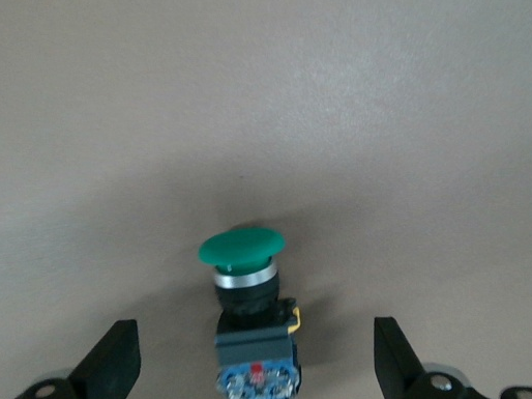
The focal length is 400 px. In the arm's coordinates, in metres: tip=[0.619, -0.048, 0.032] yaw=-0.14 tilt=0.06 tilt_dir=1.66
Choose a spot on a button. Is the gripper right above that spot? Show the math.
Button: at (252, 343)
Where the gripper would land: (260, 304)
Gap right in the image ~ -0.004 m
Gap up in the image ~ -0.018 m
Image right, in the arm's axes = (cos(yaw), sin(yaw)) = (cos(-0.14), sin(-0.14)) = (0.990, -0.140)
Image up, in the arm's axes = (-sin(yaw), cos(yaw)) = (0.140, 0.990)
Move = gap right * image right + gap up * image up = -0.004 * (0.990, -0.140) + (-0.018) * (0.140, 0.990) = (-0.006, -0.017) m
New position = tip + move = (0.619, -0.048) + (-0.006, -0.017) = (0.613, -0.065) m
Length of the move = sqrt((-0.006)**2 + (-0.017)**2) = 0.018 m
Lined up (within 0.02 m)? 0.018 < 0.02, so yes
